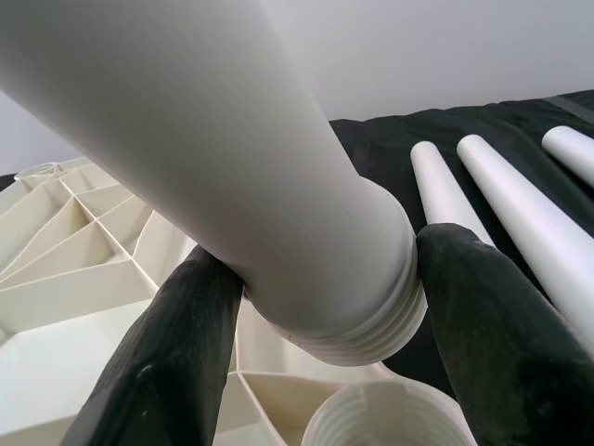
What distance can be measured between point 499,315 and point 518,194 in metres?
0.232

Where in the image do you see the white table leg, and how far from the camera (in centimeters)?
(232,158), 5.8 centimeters

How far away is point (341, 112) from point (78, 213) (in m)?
0.364

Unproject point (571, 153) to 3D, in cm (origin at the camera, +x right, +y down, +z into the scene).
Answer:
(23.9, -5.5, 32.3)

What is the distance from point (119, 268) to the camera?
0.864 feet

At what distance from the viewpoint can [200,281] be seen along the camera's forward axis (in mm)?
71

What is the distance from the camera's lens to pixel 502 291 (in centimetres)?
6.3

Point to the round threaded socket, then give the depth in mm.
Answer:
[380, 418], 123 mm

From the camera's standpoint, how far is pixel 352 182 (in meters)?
0.076

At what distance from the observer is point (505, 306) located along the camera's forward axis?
6.1 centimetres

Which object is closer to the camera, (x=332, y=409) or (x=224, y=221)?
(x=224, y=221)

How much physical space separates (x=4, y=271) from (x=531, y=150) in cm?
49.7

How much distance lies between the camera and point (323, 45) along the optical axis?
511 mm

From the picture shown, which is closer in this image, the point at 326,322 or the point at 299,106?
the point at 299,106

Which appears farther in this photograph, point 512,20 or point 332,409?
point 512,20

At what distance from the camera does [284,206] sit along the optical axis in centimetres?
6.5

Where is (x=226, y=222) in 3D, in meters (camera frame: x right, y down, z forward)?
(-0.012, 0.001, 0.066)

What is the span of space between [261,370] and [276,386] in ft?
0.059

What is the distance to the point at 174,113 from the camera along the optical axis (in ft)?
0.185
